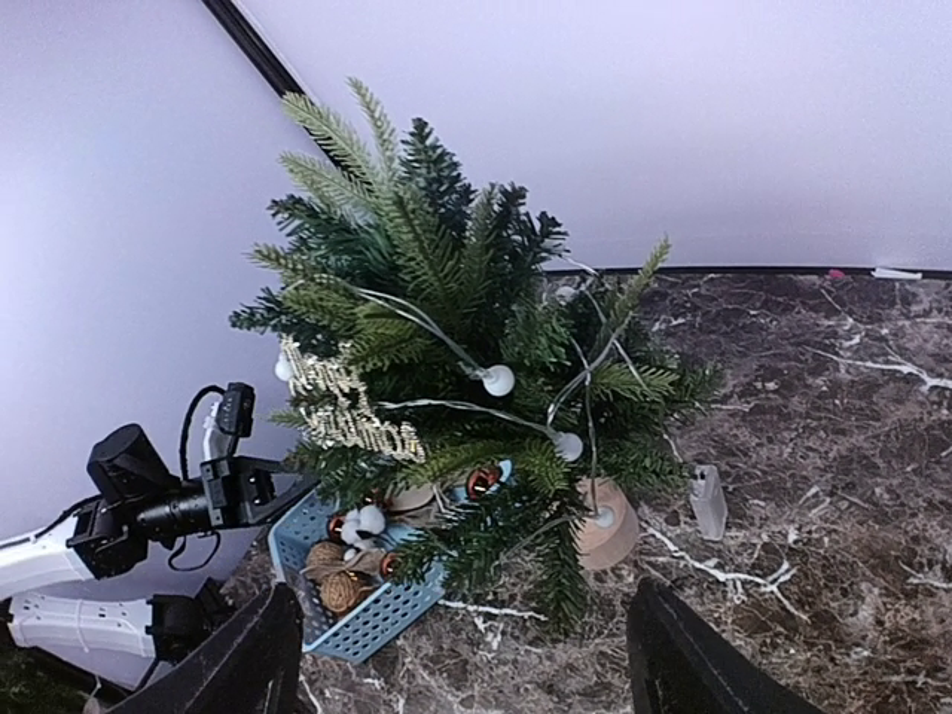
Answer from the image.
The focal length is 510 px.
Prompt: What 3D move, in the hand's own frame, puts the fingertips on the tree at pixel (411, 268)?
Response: 2.3 centimetres left, 2.9 centimetres up, 14.9 centimetres forward

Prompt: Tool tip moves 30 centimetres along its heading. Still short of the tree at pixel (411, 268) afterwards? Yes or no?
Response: No

